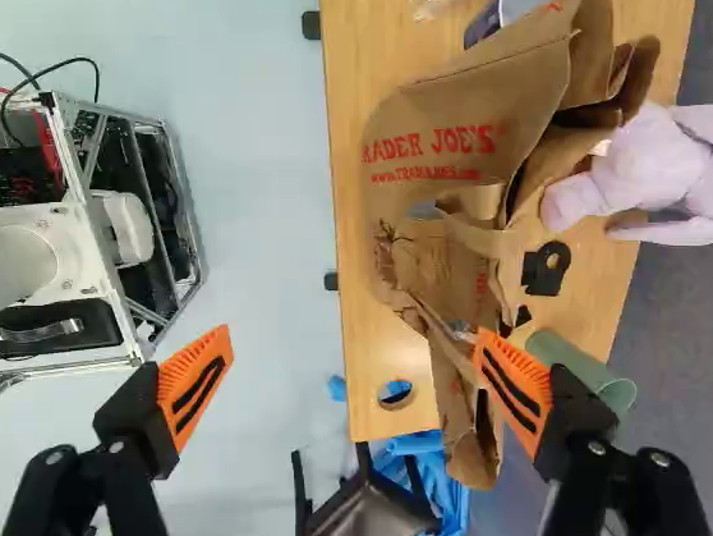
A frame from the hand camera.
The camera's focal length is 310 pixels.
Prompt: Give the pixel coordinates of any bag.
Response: (449, 163)

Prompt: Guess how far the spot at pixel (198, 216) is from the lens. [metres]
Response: 1.070 meters.

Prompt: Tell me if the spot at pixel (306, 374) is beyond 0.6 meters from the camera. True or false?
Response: True.

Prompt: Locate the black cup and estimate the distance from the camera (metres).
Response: I don't see a black cup.

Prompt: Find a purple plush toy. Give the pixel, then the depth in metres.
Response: (658, 168), 0.405 meters

